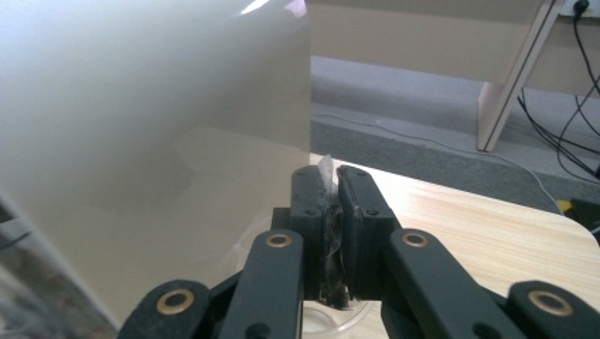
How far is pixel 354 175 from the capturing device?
0.327 ft

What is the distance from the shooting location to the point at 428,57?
1.224m

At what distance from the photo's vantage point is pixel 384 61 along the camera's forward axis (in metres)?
1.300

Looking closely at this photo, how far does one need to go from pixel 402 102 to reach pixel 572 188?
85.0cm

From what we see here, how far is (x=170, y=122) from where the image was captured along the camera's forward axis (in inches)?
3.76

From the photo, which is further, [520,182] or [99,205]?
[520,182]

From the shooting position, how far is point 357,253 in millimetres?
79

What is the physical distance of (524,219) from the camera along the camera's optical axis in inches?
11.19

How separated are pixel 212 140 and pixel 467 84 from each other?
6.996ft

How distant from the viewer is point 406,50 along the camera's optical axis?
1.236 meters

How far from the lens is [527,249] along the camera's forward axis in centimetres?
25.9

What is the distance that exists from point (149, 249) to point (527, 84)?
1.416 metres

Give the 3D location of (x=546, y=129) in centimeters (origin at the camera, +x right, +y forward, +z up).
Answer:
(120.5, 148.6, 19.5)

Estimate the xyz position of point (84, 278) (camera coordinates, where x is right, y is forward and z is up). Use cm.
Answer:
(-5.7, 8.0, -2.9)

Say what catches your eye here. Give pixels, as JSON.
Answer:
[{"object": "clear scrap", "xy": [327, 171]}]

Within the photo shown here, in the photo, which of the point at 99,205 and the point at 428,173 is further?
the point at 428,173

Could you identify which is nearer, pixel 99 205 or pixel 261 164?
pixel 99 205

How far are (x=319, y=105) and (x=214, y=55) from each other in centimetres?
163.3
